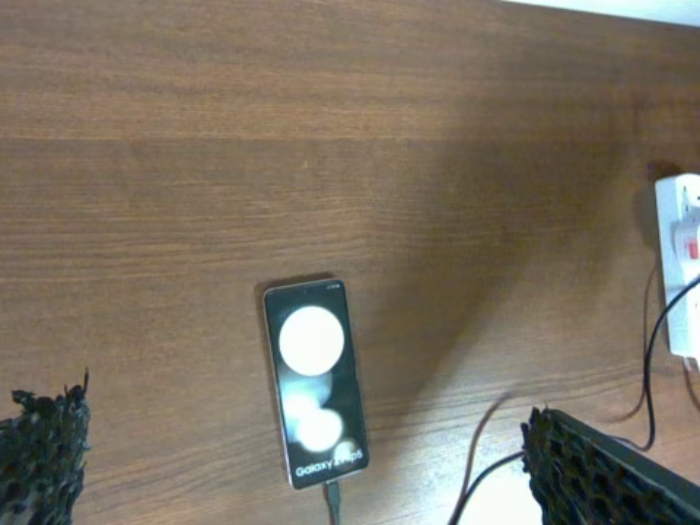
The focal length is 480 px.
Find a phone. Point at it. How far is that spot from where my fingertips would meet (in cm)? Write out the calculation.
Where the fingertips would meet: at (311, 431), depth: about 9.5 cm
Phone: at (312, 355), depth: about 39.2 cm
Forward = object depth - fingertip depth = 39.2 - 9.5 = 29.7 cm
Right of the fingertips: about -0.2 cm
Down from the fingertips: about 4.2 cm
Total distance = sqrt(forward^2 + right^2 + down^2) = sqrt(29.7^2 + (-0.2)^2 + 4.2^2) = 30.0 cm
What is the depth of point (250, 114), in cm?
39.1
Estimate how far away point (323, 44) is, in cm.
41.6
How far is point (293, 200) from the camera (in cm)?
40.0
